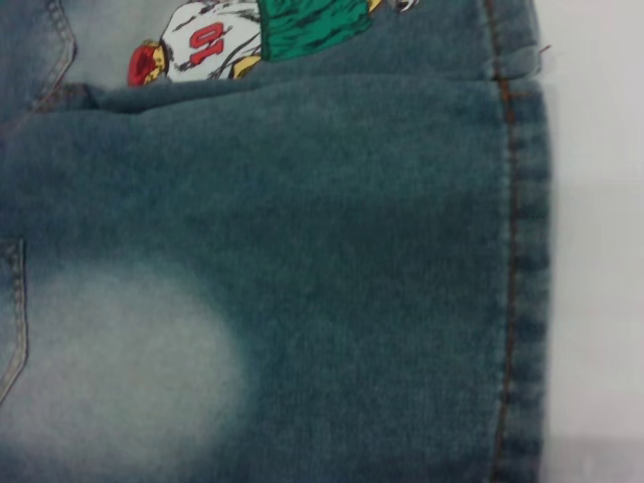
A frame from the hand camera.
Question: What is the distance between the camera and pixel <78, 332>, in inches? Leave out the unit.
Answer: 11.2

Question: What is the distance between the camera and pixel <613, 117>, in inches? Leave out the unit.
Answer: 8.4

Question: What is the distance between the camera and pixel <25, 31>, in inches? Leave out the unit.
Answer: 13.8

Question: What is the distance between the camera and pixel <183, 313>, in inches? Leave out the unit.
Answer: 10.4

